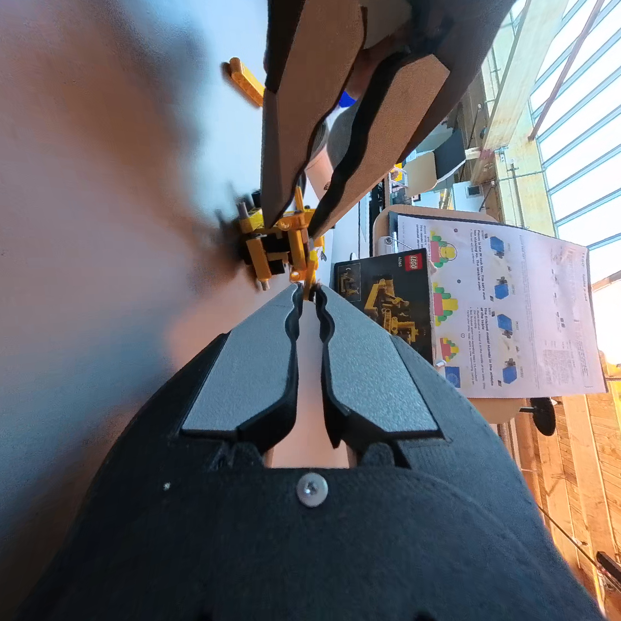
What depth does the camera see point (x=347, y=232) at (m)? 0.471 m
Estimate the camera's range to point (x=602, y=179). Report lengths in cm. 466.0 cm
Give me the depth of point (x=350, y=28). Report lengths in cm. 9.6 cm
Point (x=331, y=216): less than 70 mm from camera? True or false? false
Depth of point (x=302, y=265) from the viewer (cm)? 15.2 cm
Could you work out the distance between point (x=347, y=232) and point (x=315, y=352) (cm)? 27.4 cm
